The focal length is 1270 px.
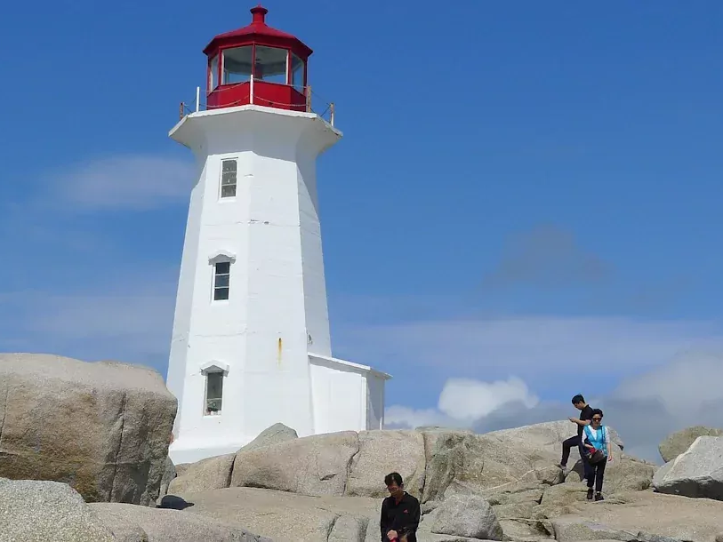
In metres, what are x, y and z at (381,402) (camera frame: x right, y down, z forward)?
(0.47, 3.21, 31.11)

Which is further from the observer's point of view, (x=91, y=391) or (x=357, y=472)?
(x=357, y=472)

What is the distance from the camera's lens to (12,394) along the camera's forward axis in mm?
13852

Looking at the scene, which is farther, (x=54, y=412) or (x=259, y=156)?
(x=259, y=156)

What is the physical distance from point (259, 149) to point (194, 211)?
2402 mm

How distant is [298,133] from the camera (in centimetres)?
3108

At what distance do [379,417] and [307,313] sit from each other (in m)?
3.12

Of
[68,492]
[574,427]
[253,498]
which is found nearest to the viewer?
[68,492]

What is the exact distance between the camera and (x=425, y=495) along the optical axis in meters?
20.2

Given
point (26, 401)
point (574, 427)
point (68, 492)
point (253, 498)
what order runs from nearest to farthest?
point (68, 492)
point (26, 401)
point (253, 498)
point (574, 427)

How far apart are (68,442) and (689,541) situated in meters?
8.57

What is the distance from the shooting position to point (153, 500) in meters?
15.0

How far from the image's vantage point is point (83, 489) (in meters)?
14.0

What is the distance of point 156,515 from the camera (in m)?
11.7

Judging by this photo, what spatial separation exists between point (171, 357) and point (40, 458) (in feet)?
56.3

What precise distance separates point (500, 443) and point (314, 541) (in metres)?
8.68

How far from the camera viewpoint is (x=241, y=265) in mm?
30044

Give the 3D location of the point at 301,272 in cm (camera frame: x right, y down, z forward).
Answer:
(-145, 3, 3046)

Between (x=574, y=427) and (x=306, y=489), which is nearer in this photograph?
(x=306, y=489)

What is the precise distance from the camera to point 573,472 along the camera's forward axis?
873 inches

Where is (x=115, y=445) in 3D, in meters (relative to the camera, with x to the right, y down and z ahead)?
(-2.77, 1.97, 14.21)

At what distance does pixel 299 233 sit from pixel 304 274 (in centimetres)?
101

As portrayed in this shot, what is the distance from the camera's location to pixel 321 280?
3137cm
